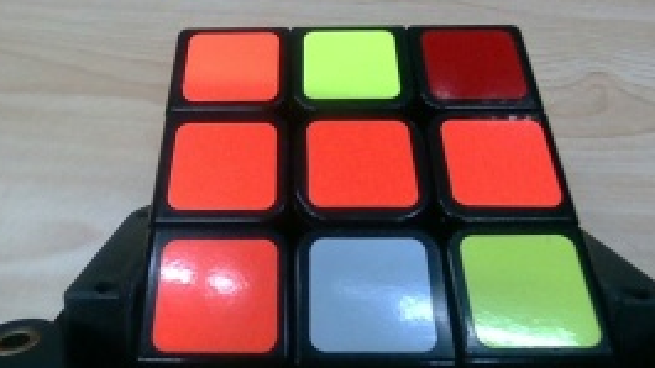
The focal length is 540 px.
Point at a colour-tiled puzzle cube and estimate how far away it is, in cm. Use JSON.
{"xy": [374, 302], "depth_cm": 6.4}
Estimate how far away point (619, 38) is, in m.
0.18
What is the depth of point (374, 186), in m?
0.07
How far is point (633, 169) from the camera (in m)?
0.15
